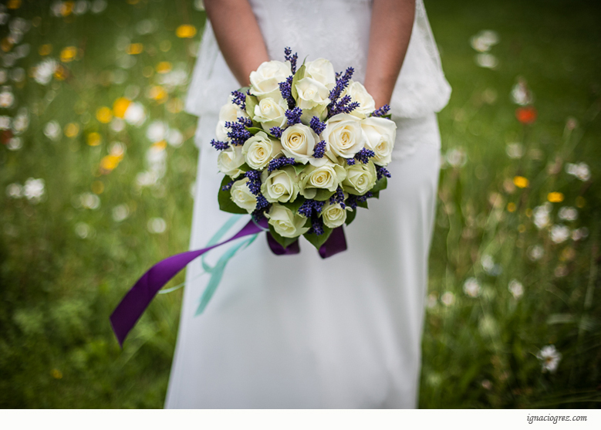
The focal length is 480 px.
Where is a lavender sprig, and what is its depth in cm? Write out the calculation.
Pixel: (340, 86)
Edges: (328, 110), (351, 67)
Size in the image = √((351 − 328)² + (110 − 67)²) = 49 px
Real size ≈ 5.9 cm
Depth = focal length × real size ÷ size in the image = 480 × 5.9 ÷ 49 = 57.8 cm
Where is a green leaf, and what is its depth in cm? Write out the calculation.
Pixel: (227, 199)
Edges: (221, 181), (234, 213)
Size in the image = √((234 − 221)² + (213 − 181)²) = 35 px
Real size ≈ 4.7 cm
Depth = focal length × real size ÷ size in the image = 480 × 4.7 ÷ 35 = 64.5 cm
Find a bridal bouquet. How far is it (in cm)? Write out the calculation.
Pixel: (286, 168)
Edges: (119, 342), (362, 87)
Size in the image = √((362 − 119)² + (342 − 87)²) = 352 px
Real size ≈ 42.9 cm
Depth = focal length × real size ÷ size in the image = 480 × 42.9 ÷ 352 = 58.5 cm
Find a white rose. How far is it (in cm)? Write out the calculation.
Pixel: (379, 138)
Edges: (375, 116), (386, 164)
Size in the image = √((386 − 375)² + (164 − 116)²) = 49 px
Real size ≈ 6.1 cm
Depth = focal length × real size ÷ size in the image = 480 × 6.1 ÷ 49 = 59.8 cm
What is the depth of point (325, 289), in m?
0.818
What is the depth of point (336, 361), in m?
0.819
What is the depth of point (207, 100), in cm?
77.4
